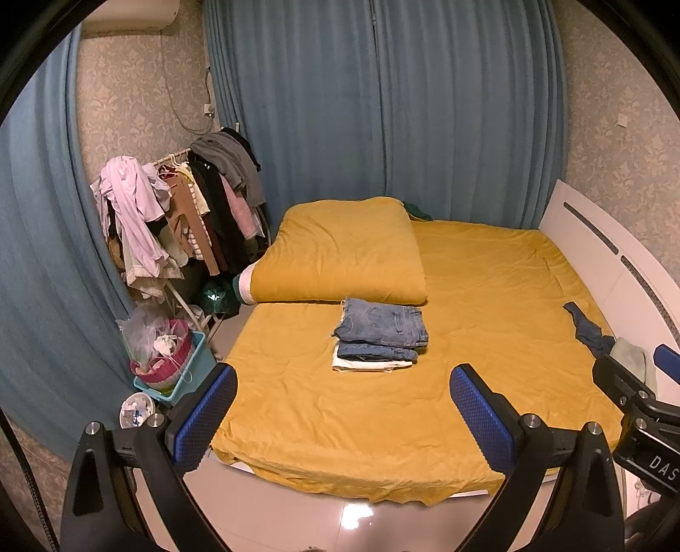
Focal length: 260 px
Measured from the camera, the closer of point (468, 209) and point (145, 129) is point (145, 129).
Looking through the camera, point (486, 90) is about 119 cm away.
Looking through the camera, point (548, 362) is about 81 cm away.
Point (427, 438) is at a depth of 68 cm.
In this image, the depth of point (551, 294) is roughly 111 cm.
